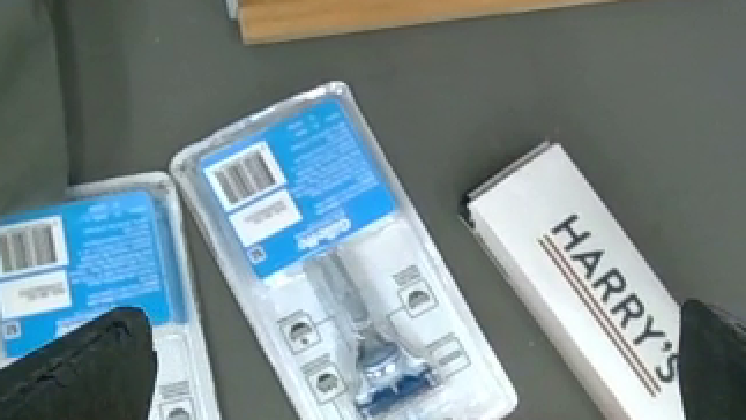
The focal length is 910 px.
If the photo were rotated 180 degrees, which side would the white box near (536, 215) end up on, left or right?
left
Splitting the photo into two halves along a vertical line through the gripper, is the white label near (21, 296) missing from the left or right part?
right
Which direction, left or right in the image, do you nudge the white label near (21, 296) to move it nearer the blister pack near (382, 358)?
right
